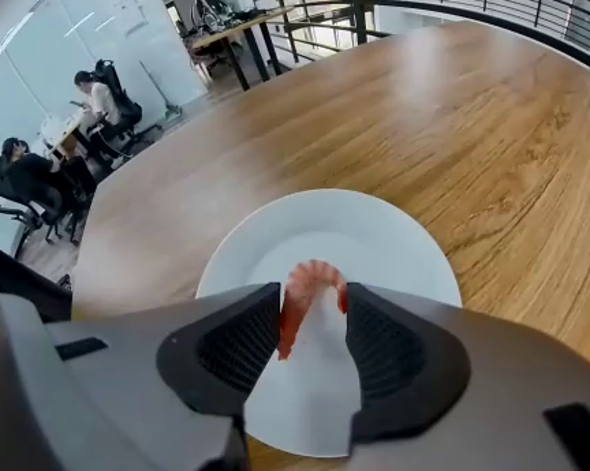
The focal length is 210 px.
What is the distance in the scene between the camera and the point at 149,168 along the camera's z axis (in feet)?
0.77

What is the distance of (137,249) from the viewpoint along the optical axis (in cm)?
18.1

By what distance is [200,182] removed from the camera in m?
0.19

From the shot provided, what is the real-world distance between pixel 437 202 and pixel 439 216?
0.034 ft

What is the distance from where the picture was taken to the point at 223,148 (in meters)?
0.21

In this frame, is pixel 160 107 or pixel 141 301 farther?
pixel 160 107

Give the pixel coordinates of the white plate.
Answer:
(402, 240)

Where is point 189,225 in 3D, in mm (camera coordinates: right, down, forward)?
(-93, -6, 174)

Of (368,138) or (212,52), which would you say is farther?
(212,52)

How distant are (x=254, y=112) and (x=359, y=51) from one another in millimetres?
212

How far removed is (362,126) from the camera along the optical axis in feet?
0.54

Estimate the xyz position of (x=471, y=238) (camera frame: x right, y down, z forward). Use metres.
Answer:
(0.110, 0.007, 0.105)

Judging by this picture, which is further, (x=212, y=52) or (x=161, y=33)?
(x=212, y=52)

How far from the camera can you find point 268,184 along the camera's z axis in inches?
6.59

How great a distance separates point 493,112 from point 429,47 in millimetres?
197

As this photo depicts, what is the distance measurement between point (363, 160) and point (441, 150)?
0.07 metres

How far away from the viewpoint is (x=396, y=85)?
179mm

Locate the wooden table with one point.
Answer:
(504, 118)

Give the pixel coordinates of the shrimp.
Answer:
[310,284]

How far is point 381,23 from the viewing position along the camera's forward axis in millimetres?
2881
